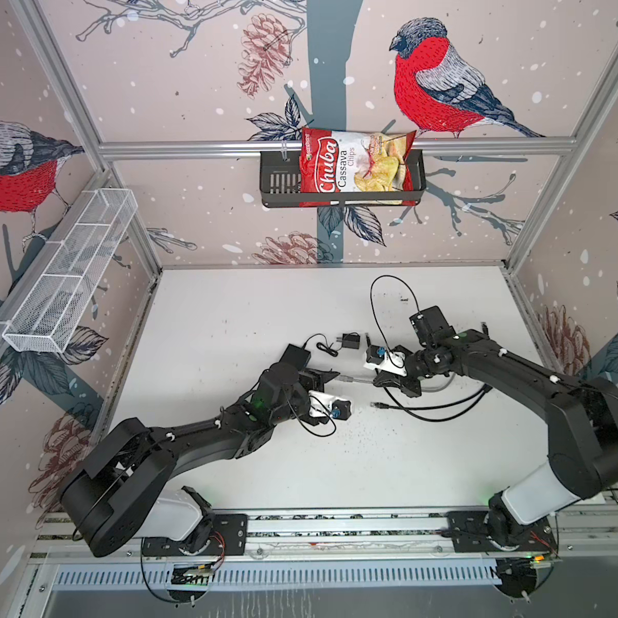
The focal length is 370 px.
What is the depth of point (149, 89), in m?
0.89
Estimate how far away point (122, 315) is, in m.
1.18
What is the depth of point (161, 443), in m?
0.47
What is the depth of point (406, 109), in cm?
93.1
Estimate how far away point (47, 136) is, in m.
0.81
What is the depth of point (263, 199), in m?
0.95
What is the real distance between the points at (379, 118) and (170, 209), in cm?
66.0
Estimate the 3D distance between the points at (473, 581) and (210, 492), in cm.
54.3
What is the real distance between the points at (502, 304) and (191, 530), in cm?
103.1
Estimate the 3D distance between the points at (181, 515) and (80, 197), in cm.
75.0
